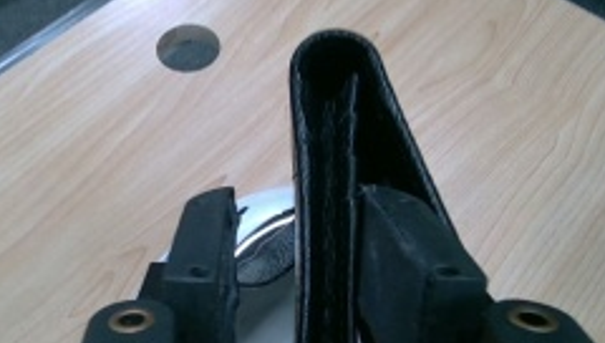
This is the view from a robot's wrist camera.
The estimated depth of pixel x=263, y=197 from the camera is 23.4 cm.
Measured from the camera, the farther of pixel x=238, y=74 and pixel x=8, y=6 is pixel x=8, y=6.
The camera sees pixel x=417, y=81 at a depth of 42.2 cm.
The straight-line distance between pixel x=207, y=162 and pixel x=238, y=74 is 8.0 cm.
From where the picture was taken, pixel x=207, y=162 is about 37.1 cm away.
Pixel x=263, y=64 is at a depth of 41.9 cm.
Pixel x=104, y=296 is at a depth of 31.5 cm.
